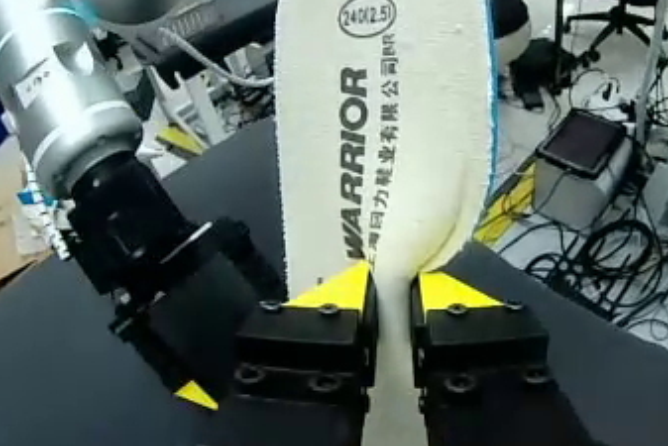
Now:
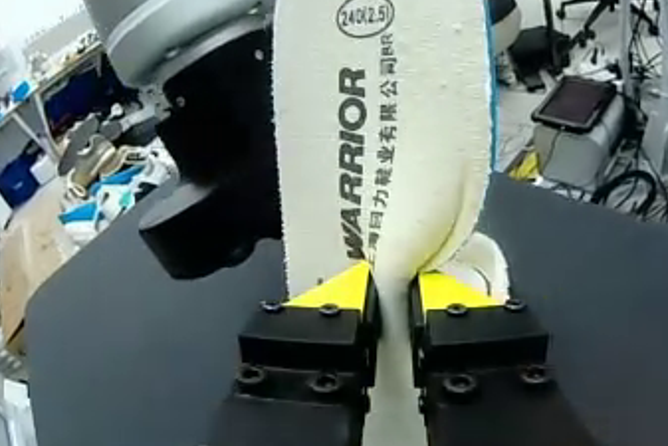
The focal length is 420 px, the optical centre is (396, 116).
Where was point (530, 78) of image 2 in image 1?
[529, 94]
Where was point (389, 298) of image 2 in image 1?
moved
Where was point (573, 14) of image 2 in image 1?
[580, 31]
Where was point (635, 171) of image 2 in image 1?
[632, 220]
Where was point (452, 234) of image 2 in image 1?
moved
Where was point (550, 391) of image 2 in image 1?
on the gripper
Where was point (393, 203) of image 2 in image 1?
moved
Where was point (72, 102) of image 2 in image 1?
hidden
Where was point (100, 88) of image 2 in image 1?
hidden
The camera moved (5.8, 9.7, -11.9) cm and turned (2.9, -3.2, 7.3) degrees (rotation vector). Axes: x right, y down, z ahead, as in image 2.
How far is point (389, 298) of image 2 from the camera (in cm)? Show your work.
Same point in image 1: it moved, so can't triangulate
Estimated depth ≈ 10.7 cm
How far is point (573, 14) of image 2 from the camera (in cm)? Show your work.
Same point in image 1: (580, 31)
Lens distortion: too large to triangulate
Estimated depth ≈ 248.5 cm
